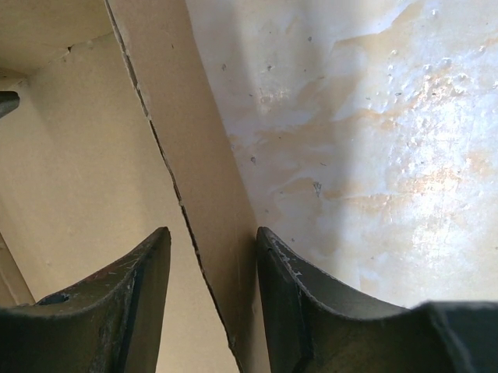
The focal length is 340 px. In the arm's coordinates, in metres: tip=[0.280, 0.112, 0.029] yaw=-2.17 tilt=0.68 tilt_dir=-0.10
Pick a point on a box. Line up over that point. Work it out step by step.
Box: pixel (104, 164)
Going straight down, the gripper lands at: (226, 221)
Offset right in the picture ≈ -0.069 m
Offset up in the picture ≈ 0.023 m
Picture right, in the arm's axes = (cos(yaw), sin(yaw)) = (cos(-2.17), sin(-2.17)) = (-0.564, -0.826)
Picture up, in the arm's axes = (-sin(yaw), cos(yaw)) = (0.826, -0.564)
Move = offset right × picture right + offset up × picture up = -0.069 × (-0.564, -0.826) + 0.023 × (0.826, -0.564) = (0.058, 0.044) m
New position = tip + move = (0.280, 0.112) + (0.058, 0.044) = (0.338, 0.156) m
Distance to move = √(0.058² + 0.044²) = 0.073 m
Already lined up (within 0.02 m)? 0.073 ≥ 0.02, so no
